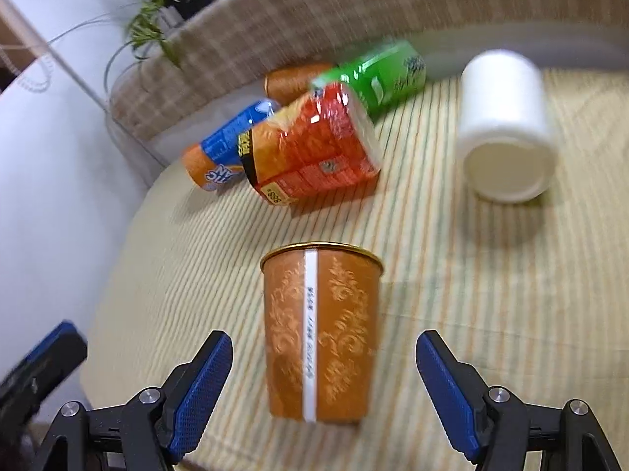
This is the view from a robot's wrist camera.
Q1. Which way, left or right in the camera's view, would the orange paper cup at 322,331 move if kicked on the side turned away from the white cup at 505,126?
A1. right

Q2. If this camera image were flipped horizontally once, which side of the white cup at 505,126 would the orange paper cup at 322,331 be on: left or right?
A2. right

Q3. If the picture loses rows of pixels from its bottom, does the white cup at 505,126 outlast the orange paper cup at 322,331?
A3. yes

Q4. Measuring distance in pixels from the image's bottom edge, which of the white cup at 505,126 or the orange paper cup at 322,331 is farther?
A4. the white cup

